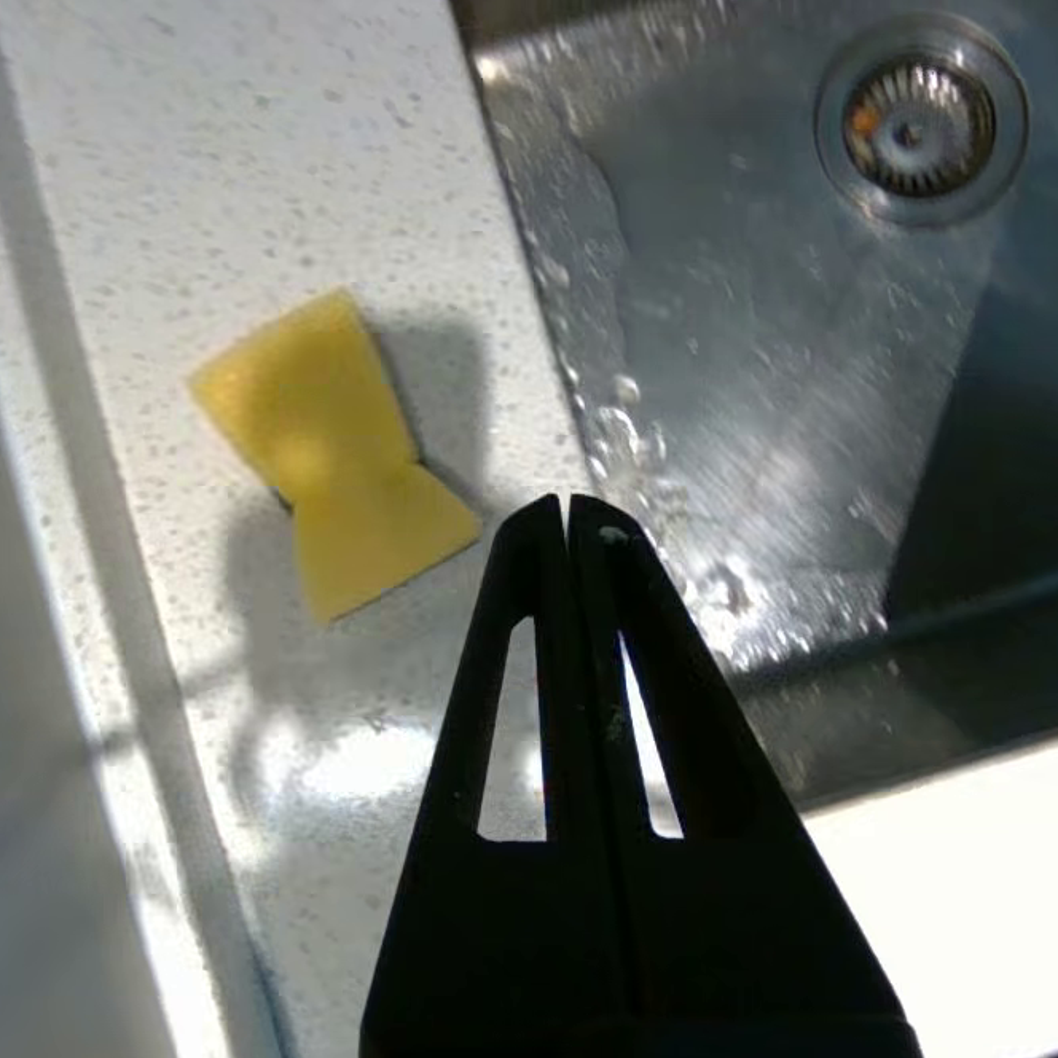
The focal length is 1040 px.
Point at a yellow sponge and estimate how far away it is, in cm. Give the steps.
Location: (295, 395)
Edges: (261, 328), (403, 581)
Size in the image = √((403 - 261)² + (581 - 328)²) = 290 px
Physical size ≈ 9.5 cm
Depth = focal length × physical size / size in the image = 1040 × 9.5 / 290 = 34.1 cm
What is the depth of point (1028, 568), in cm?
56.2
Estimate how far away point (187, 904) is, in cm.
31.1
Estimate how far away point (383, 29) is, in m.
0.359
